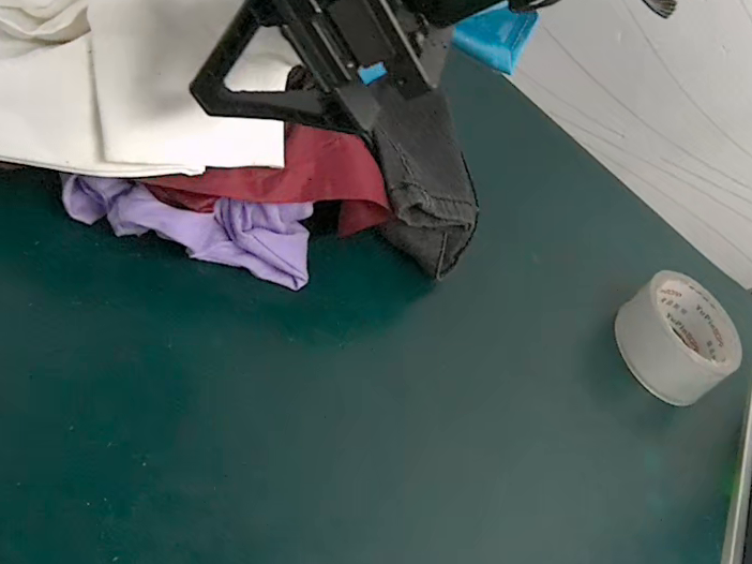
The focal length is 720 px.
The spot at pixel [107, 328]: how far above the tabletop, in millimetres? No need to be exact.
0 millimetres

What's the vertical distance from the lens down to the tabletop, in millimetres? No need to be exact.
320 millimetres

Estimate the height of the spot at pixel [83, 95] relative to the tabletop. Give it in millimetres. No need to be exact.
64 millimetres

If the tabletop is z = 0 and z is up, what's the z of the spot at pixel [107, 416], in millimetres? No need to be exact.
0 millimetres

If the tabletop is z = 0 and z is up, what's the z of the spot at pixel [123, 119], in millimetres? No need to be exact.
72 millimetres

